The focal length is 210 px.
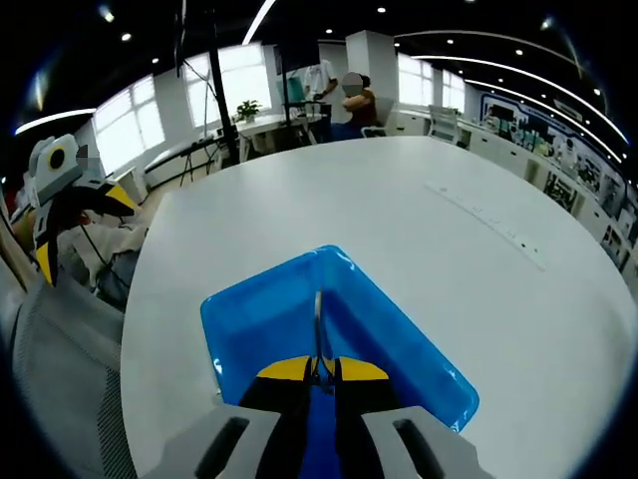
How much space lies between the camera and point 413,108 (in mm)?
3706

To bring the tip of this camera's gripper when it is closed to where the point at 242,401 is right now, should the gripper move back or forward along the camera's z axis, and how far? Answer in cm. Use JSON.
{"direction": "back", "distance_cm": 6.7}

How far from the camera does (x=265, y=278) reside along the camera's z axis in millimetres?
156

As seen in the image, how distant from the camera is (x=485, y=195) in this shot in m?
0.358

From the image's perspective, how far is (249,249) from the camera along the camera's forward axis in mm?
265

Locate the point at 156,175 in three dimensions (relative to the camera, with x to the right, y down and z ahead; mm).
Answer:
(-3184, -1547, 2893)

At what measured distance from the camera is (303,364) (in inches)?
3.60

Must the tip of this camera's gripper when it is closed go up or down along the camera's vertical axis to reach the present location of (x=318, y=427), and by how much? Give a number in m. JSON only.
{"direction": "down", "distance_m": 0.059}

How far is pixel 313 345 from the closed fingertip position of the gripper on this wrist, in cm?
4.1

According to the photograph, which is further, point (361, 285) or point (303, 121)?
point (303, 121)

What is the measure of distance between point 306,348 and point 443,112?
292.8cm

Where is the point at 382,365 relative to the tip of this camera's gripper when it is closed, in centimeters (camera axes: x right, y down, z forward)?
(4.3, 2.4, 1.8)

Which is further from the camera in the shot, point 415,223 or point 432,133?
point 432,133

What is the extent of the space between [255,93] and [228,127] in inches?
134.71

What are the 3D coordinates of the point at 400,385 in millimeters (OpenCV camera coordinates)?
(59, 97, 128)

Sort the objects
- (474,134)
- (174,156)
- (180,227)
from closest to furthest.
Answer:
(180,227) → (174,156) → (474,134)

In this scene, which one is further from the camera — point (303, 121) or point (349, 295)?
point (303, 121)

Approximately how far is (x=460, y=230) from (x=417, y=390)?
24.7 centimetres

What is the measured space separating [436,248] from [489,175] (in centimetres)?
49.6

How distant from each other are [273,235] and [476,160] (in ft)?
2.585

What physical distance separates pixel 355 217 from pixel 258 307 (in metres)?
0.198

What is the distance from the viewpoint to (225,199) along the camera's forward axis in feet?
1.291

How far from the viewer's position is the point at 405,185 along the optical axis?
0.382 m

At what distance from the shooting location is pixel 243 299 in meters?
0.153

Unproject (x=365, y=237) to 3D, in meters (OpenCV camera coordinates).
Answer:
(0.056, -0.024, 0.268)

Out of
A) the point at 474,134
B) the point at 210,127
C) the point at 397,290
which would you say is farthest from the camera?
the point at 210,127

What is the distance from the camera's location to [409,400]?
0.119m
